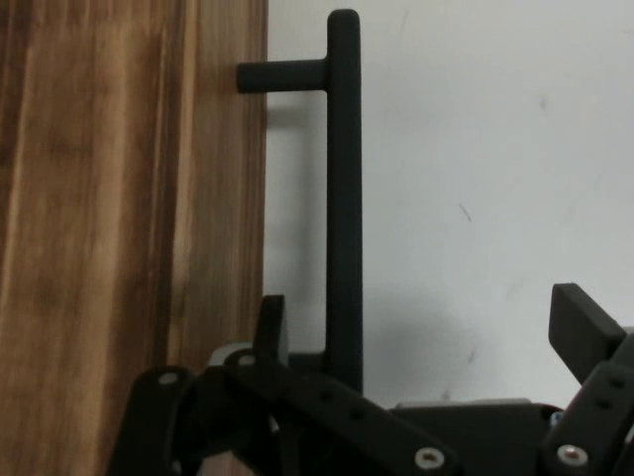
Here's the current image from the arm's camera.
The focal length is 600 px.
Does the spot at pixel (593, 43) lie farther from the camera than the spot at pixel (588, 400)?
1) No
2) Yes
2
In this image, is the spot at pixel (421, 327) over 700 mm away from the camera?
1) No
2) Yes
1
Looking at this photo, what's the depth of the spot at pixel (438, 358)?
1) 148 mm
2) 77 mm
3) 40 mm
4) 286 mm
4
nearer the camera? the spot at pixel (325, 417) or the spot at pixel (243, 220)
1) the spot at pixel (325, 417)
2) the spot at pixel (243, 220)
1
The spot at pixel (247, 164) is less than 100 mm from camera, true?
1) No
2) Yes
1
